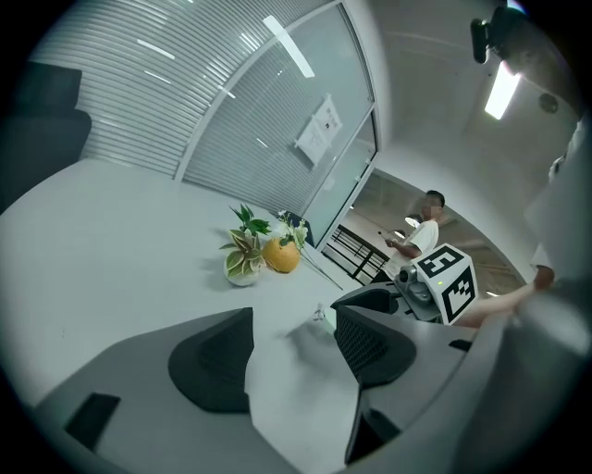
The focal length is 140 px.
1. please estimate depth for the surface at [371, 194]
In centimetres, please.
Approximately 292.4 centimetres.
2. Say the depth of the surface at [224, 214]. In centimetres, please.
Approximately 48.1 centimetres.
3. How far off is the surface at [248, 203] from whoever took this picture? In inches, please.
Approximately 35.2 inches.
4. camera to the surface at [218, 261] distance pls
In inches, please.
Approximately 9.9 inches.
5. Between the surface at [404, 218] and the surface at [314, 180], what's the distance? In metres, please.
Approximately 2.647 metres.
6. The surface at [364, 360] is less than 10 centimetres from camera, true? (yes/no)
Yes.
